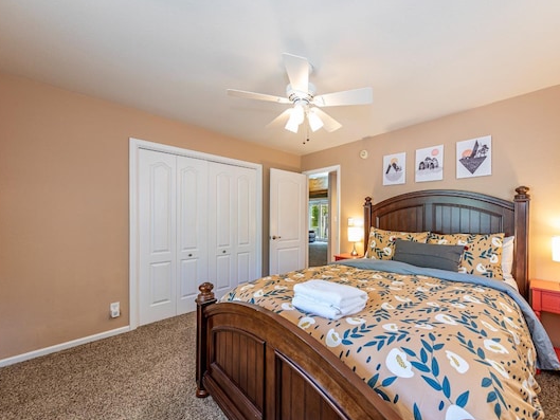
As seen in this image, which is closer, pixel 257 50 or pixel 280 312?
pixel 280 312

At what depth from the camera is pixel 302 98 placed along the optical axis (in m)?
1.89

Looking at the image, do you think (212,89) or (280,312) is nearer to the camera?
(280,312)

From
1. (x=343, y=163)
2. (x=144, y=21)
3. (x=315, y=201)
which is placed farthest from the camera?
(x=315, y=201)

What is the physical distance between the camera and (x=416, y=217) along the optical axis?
289 cm

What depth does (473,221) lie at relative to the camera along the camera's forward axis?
2491mm

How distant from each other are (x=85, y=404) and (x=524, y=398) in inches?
94.9

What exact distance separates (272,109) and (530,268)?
294cm

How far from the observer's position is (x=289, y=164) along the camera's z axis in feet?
14.4

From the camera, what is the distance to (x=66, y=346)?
238 centimetres

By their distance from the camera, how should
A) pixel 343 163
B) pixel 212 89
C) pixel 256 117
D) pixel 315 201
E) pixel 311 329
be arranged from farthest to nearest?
pixel 315 201
pixel 343 163
pixel 256 117
pixel 212 89
pixel 311 329

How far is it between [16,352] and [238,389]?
2.11 m

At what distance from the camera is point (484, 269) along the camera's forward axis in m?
2.06

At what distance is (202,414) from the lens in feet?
5.19

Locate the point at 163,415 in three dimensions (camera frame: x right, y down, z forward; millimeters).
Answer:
(-729, 1296, 1583)

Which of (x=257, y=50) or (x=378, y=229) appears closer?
(x=257, y=50)

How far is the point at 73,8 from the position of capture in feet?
4.91

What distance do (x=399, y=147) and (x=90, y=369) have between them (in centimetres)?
389

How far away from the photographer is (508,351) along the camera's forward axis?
3.17ft

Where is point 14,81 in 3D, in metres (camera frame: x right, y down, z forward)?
(-2.25, -1.09, 2.21)

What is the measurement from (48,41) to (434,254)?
134 inches

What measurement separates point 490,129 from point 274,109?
2.22 meters

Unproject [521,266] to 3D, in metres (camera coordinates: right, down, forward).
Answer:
(2.21, 0.51, 2.18)
